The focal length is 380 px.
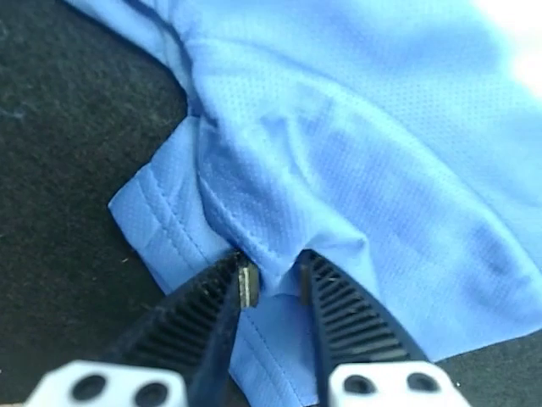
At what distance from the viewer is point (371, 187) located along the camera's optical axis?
124mm

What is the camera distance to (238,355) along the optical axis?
0.141 m

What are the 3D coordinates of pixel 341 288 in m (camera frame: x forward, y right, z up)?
(0.105, 0.017, -0.023)

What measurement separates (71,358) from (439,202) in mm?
145

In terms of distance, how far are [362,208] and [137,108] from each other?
0.076 metres

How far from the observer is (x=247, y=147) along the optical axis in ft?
0.368

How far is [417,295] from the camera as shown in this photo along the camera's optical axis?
0.139m

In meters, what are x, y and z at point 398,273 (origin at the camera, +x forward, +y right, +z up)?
(0.136, 0.042, -0.025)

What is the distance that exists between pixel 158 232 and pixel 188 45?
0.057 m

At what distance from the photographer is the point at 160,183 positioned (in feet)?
0.386

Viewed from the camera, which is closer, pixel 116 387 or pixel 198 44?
pixel 116 387

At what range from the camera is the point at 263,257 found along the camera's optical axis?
12.1cm

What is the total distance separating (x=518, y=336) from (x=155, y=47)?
16.2cm

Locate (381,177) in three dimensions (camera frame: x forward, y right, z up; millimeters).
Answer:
(123, 33, 8)

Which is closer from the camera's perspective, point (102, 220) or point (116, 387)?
point (116, 387)

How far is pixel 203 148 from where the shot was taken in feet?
0.377

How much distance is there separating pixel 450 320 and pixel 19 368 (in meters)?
0.164

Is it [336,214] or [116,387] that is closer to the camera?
[116,387]

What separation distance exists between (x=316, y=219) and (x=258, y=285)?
0.029 meters

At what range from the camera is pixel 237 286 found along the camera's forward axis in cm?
11.3

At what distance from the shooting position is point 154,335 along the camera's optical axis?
0.089 meters
